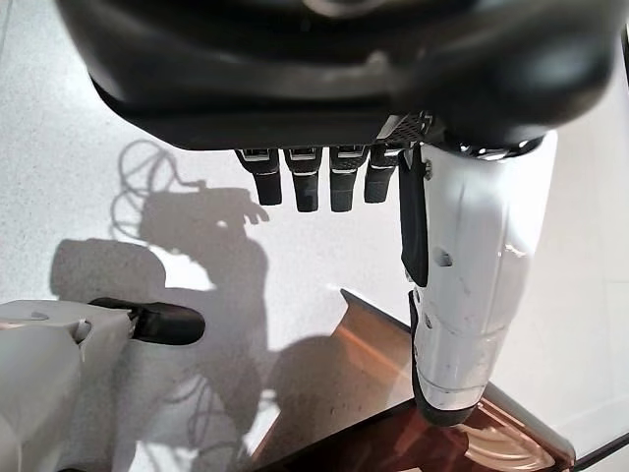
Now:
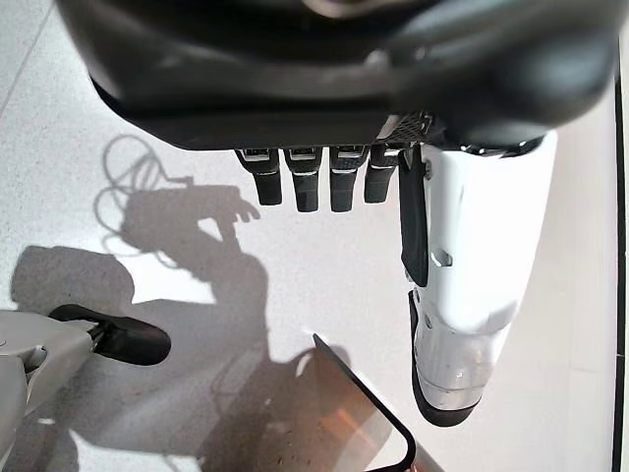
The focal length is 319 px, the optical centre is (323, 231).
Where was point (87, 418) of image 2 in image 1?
[143, 400]
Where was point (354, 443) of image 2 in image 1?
[400, 385]
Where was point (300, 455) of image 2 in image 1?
[350, 403]
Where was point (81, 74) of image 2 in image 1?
[54, 69]
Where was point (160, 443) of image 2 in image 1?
[216, 412]
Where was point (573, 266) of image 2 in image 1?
[595, 179]
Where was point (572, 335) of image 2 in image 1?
[603, 248]
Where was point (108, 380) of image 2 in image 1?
[154, 362]
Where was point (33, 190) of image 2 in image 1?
[38, 195]
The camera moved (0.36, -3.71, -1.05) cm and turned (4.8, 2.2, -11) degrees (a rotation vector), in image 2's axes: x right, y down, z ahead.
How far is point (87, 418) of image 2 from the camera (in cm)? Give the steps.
Same point in image 1: (143, 400)
Lens distortion: small
With the camera's turn undone = (143, 400) rotated by (-4.8, -2.2, 11) degrees = (84, 398)
Disparity in y = 398 - 418 = -20 px
Pixels from centre = 398 - 231 = 167 px
Depth = (focal length × move down - pixels from centre × move ahead) / disparity = (319 × (-3.71) - 167 × (-1.05)) / (-20) = (-1183.49 - (-175.35)) / (-20) = -1008.14 / (-20) = 50.4 cm
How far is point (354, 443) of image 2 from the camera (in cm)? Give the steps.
Same point in image 1: (400, 385)
Lens distortion: small
With the camera's turn undone = (400, 385) rotated by (-4.8, -2.2, 11) degrees = (356, 429)
Disparity in y = 429 - 443 = -14 px
Pixels from centre = 429 - 231 = 198 px
Depth = (focal length × move down - pixels from centre × move ahead) / disparity = (319 × (-3.71) - 198 × (-1.05)) / (-14) = (-1183.49 - (-207.9)) / (-14) = -975.59 / (-14) = 69.7 cm
